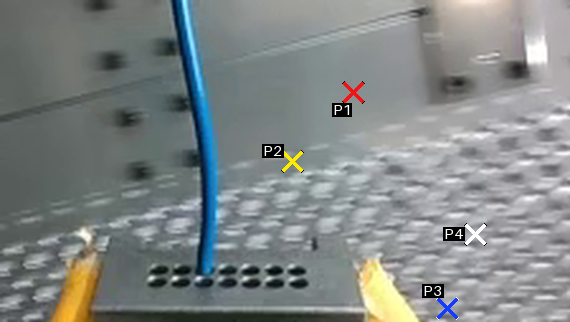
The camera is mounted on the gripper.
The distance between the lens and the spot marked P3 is 44 centimetres.
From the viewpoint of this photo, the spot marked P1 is 40 centimetres away.
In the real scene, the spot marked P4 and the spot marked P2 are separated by 11 centimetres, point to point.
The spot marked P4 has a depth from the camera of 43 centimetres.
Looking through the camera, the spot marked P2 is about 41 centimetres away.
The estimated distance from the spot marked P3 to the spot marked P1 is 13 centimetres.
